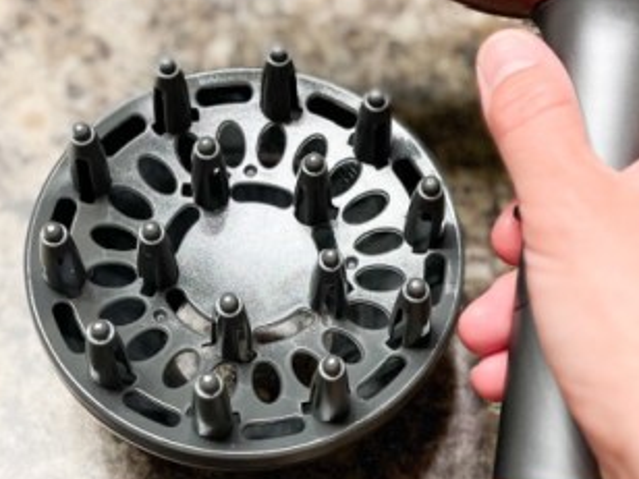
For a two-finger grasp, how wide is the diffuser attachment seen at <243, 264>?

0.123 m.

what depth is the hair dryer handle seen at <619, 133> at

0.504 m.

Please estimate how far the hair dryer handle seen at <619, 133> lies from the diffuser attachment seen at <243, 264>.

0.116 m.

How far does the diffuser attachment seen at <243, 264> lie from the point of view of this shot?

0.549 m.

